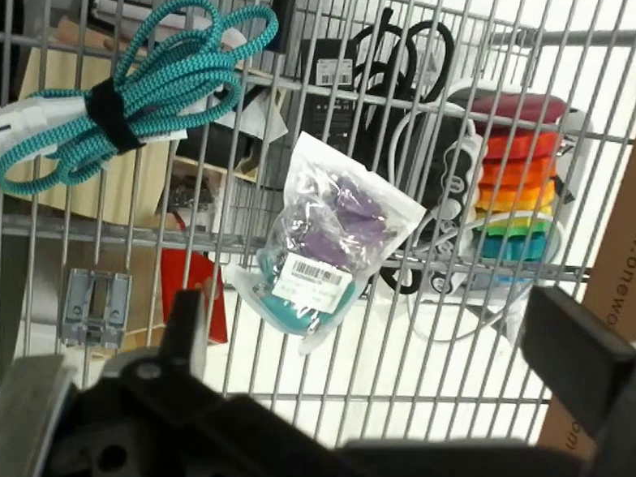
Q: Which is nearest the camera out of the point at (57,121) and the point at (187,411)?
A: the point at (187,411)
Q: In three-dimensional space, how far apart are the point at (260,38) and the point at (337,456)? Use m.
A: 0.298 m
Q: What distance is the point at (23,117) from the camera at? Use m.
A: 0.308 m
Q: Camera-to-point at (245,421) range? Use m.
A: 0.093 m
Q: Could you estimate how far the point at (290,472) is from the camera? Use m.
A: 0.082 m
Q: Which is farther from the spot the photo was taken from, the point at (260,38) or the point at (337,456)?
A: the point at (260,38)
